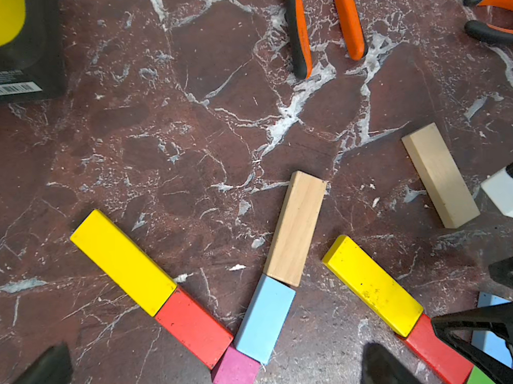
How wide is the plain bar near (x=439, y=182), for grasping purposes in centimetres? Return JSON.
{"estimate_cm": 3.5}
